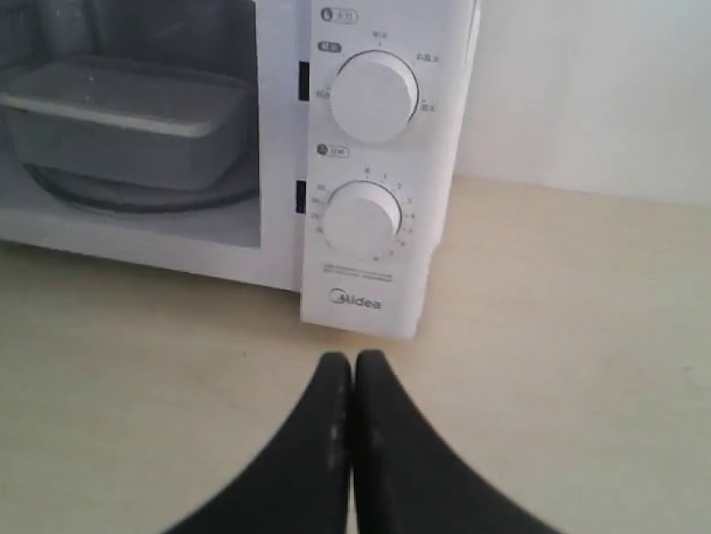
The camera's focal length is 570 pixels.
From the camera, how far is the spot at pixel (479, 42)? 59.1 cm
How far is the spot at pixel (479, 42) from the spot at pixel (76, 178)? 41.0 cm
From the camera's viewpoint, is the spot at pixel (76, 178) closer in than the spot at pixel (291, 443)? no
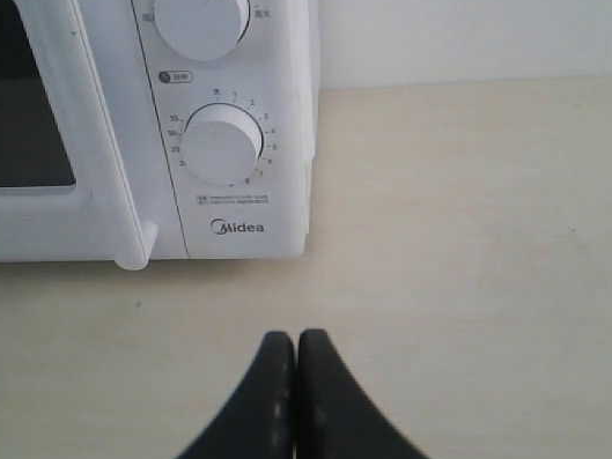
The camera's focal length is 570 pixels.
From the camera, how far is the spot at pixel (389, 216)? 45.0 cm
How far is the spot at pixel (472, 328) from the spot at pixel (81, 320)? 24.9 cm
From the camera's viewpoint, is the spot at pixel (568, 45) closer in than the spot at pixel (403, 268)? no
